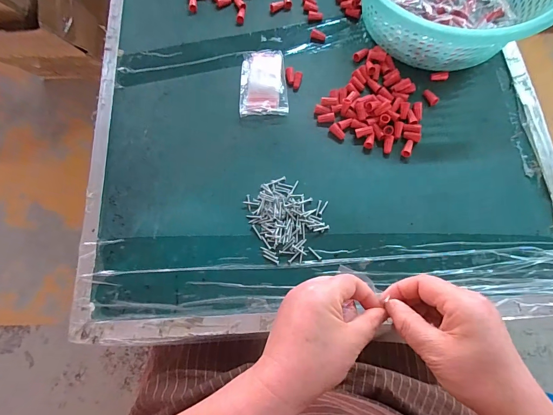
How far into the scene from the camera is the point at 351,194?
0.41 m

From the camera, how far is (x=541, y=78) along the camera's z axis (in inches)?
51.65

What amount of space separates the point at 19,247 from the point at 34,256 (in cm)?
5.8

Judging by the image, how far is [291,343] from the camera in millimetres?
249

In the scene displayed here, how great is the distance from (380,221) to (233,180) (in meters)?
0.19

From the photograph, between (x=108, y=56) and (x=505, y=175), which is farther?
(x=108, y=56)

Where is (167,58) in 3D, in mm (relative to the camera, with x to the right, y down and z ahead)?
(-167, -227, 497)

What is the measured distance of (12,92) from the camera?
133.2 centimetres

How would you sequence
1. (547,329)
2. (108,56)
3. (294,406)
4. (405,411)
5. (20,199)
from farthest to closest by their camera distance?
(20,199)
(547,329)
(108,56)
(405,411)
(294,406)

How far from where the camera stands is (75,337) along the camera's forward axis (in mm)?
369

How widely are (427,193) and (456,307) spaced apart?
0.647 feet

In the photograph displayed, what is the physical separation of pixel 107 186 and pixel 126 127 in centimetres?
8.8

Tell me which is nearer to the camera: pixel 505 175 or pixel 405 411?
pixel 405 411

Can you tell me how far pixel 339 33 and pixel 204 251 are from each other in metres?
0.38

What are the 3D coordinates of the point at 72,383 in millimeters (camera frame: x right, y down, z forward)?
(-649, 560, 1039)

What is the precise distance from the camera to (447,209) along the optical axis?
1.323ft

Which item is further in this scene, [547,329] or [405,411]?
[547,329]

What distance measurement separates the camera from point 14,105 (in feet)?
4.42

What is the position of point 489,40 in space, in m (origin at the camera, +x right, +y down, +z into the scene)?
(0.259, -0.202, 0.397)

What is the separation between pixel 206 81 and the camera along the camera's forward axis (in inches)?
18.55

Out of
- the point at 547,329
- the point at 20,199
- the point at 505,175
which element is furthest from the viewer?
the point at 20,199

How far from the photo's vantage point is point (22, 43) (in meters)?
1.09
